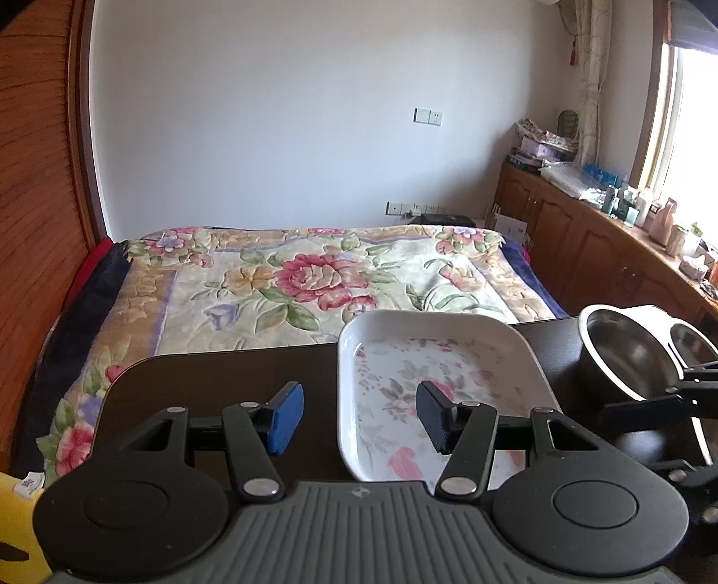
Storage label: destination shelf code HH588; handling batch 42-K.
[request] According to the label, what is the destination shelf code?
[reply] The destination shelf code is HH588.
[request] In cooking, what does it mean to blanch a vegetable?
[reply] To boil it briefly, then cool it quickly
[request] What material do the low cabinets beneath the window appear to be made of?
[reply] The cabinets appear to be made of wood.
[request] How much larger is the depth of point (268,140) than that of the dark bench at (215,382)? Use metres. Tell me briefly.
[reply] 1.31 meters farther.
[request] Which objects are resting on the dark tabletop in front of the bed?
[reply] A white tray and round bowls
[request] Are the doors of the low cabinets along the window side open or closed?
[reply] Closed
